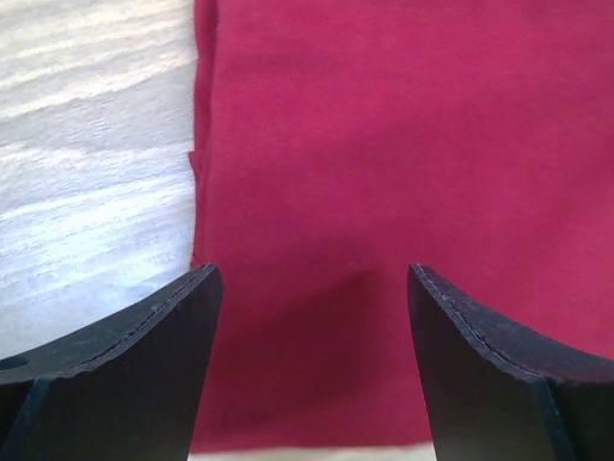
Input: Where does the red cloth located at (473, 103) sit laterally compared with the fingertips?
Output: right 0.065 m
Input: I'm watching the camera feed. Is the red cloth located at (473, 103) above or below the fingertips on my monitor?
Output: above
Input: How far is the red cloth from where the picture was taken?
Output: 0.192 m
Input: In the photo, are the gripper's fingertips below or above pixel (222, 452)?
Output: above
